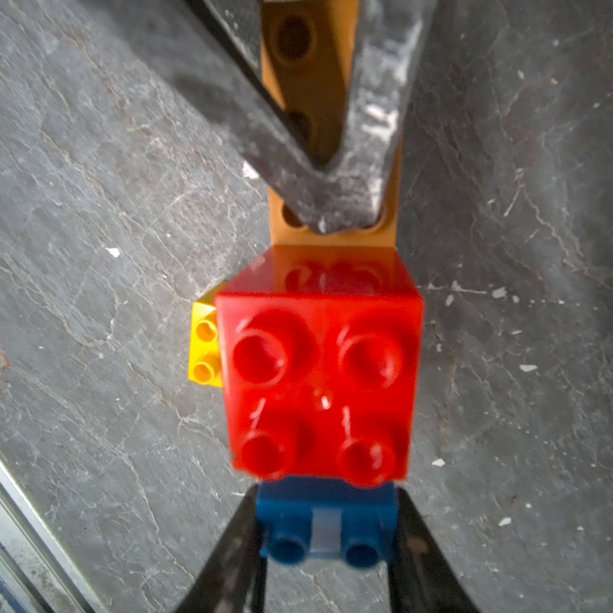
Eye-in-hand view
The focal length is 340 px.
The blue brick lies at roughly 3 inches from the camera.
